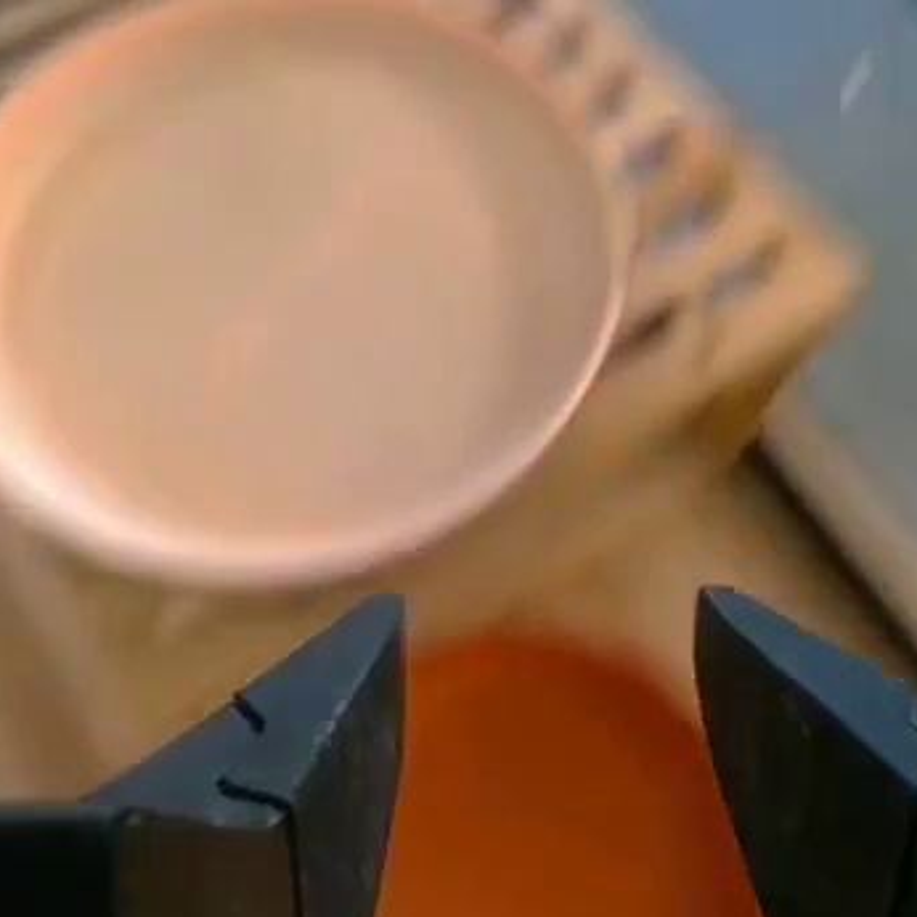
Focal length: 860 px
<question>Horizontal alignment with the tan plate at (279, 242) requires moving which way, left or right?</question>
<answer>left</answer>
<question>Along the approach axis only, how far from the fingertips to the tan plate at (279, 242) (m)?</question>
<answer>0.162m</answer>
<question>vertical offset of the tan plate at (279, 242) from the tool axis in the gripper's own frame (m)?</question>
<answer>0.032m up</answer>
